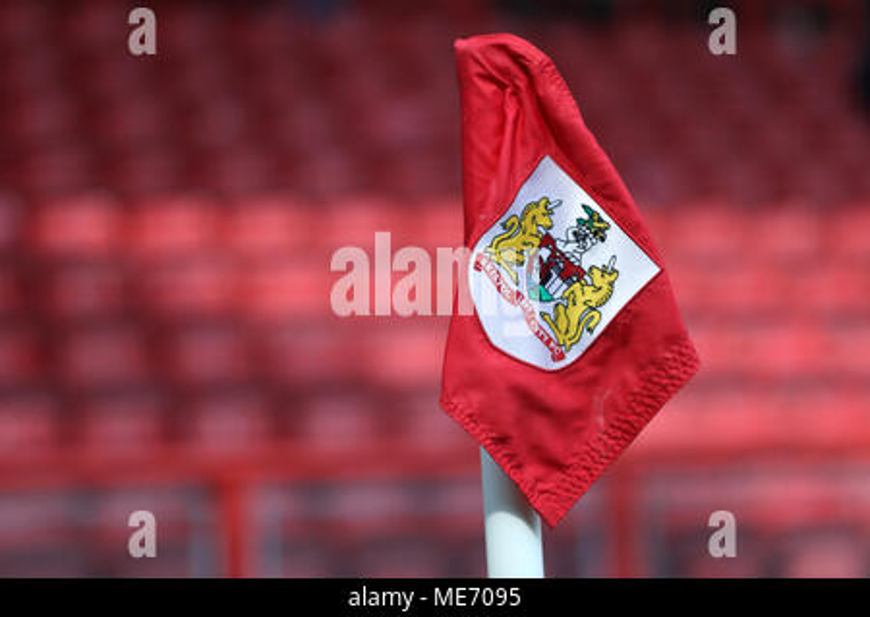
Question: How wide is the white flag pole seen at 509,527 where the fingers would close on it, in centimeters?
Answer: 4.7 cm

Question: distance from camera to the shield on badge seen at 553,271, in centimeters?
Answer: 133.2 cm

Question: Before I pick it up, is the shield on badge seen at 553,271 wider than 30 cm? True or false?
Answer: false

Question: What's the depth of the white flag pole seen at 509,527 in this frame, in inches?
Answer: 51.2 in

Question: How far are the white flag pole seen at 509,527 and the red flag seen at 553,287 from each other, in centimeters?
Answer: 20.5 cm

